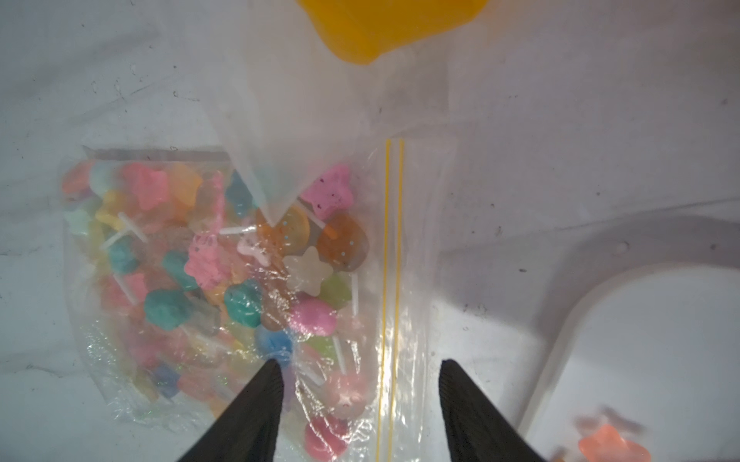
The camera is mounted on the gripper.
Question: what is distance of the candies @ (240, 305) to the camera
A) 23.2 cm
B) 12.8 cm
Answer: B)

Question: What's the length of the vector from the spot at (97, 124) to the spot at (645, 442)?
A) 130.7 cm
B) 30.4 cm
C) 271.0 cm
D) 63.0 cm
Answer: B)

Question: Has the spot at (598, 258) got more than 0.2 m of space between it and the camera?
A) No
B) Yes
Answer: A)

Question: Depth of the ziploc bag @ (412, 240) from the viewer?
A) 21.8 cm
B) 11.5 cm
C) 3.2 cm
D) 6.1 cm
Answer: B)

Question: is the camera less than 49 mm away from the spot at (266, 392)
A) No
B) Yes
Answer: A)

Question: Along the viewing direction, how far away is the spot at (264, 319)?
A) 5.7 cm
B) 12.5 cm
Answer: B)

